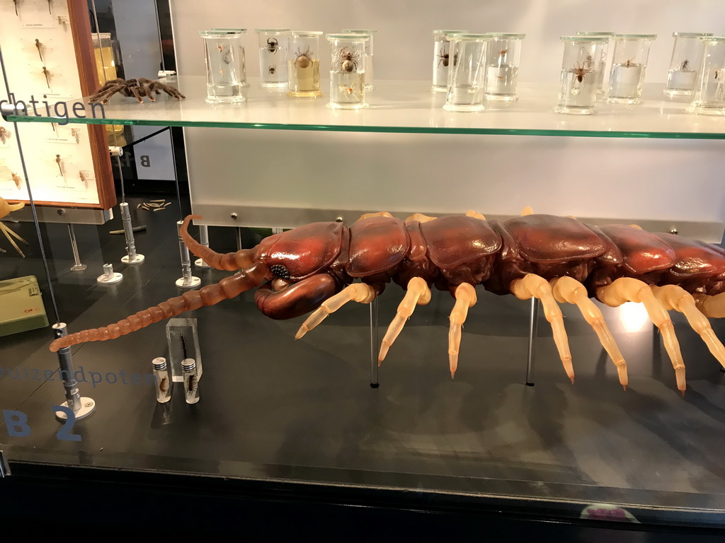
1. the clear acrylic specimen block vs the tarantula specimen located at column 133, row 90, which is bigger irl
the tarantula specimen
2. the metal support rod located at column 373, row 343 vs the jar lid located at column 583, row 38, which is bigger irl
the metal support rod
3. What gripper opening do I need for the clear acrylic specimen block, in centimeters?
4.4 cm
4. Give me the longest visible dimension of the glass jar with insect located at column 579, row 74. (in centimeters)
10.2 cm
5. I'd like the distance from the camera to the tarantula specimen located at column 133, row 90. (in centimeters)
103.8 cm
